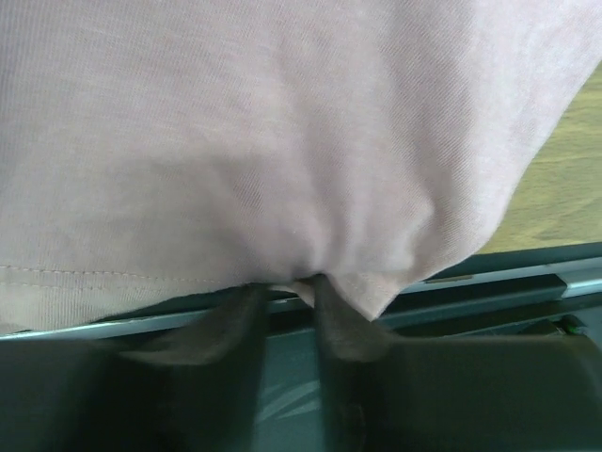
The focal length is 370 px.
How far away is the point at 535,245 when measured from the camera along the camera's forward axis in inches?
6.46

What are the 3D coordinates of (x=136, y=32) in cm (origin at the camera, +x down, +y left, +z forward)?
(-4.1, 3.5, 7.7)

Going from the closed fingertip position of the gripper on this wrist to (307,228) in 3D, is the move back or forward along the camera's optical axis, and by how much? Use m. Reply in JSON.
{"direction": "back", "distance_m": 0.029}

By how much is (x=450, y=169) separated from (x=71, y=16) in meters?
0.11

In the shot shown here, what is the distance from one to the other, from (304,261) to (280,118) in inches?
2.03

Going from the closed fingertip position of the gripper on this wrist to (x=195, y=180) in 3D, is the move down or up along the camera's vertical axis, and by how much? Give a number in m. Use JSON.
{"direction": "up", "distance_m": 0.032}

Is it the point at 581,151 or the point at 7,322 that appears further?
the point at 581,151

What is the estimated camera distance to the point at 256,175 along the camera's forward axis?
0.341 ft

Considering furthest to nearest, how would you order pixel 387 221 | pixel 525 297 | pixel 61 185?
1. pixel 525 297
2. pixel 387 221
3. pixel 61 185

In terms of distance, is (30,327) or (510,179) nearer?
(30,327)

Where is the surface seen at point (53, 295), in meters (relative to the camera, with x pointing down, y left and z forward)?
(0.019, 0.070, 0.103)

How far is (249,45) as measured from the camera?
8.4 centimetres

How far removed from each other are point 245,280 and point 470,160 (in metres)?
0.08

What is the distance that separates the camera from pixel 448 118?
0.11 meters

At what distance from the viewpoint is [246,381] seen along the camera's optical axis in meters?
0.10

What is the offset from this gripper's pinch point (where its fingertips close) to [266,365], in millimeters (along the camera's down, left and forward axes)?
(37, 10, 3)

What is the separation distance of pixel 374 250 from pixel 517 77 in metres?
0.07

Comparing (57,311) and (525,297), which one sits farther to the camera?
(525,297)

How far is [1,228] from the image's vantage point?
0.09m

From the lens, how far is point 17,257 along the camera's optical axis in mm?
95

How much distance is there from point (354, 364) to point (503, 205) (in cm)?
11.6

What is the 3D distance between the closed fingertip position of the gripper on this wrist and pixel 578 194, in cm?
12.2

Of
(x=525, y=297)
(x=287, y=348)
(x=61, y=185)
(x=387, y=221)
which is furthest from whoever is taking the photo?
(x=525, y=297)

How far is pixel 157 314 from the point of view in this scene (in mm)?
125

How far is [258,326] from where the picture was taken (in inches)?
4.71

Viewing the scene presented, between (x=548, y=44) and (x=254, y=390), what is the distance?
5.26 inches

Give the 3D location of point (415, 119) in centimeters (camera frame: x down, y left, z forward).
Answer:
(-3.2, -3.3, 10.8)
